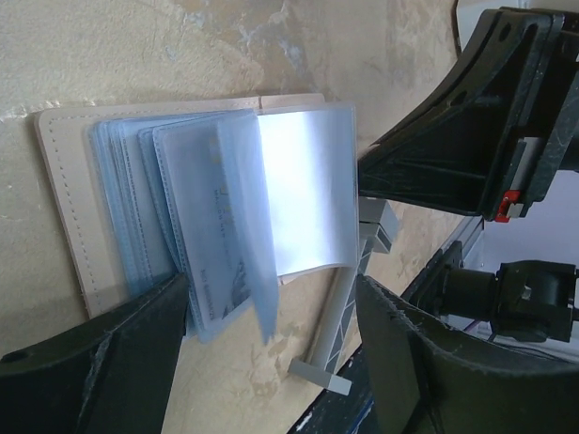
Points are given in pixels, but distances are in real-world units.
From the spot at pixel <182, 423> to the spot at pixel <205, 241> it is 9.2 centimetres.
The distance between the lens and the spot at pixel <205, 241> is 15.5 centimetres.
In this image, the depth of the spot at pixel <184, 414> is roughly 17.4 centimetres.
